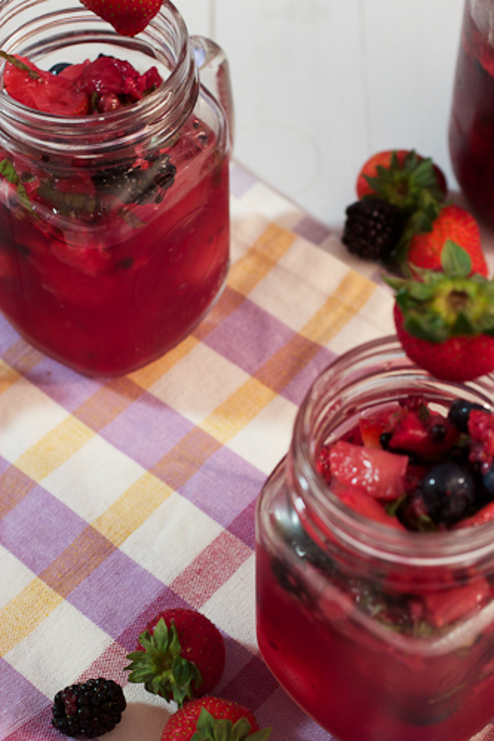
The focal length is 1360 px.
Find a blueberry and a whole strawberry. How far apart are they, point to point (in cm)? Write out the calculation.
Blueberry: pixel (447, 492), depth ≈ 38.3 cm
Whole strawberry: pixel (178, 655), depth ≈ 45.1 cm
Gap in the image plane ≈ 9.9 cm
Depth gap = 45.1 − 38.3 = 6.8 cm
Total distance = √(gap in the image plane² + depth gap²) = √(9.9² + 6.8²) = 12.0 cm
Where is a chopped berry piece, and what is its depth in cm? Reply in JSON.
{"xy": [368, 470], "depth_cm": 39.8}
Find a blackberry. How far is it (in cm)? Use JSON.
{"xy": [137, 181], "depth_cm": 46.3}
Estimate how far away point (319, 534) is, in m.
0.398
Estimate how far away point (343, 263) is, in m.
0.574
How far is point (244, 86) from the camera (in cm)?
66.5
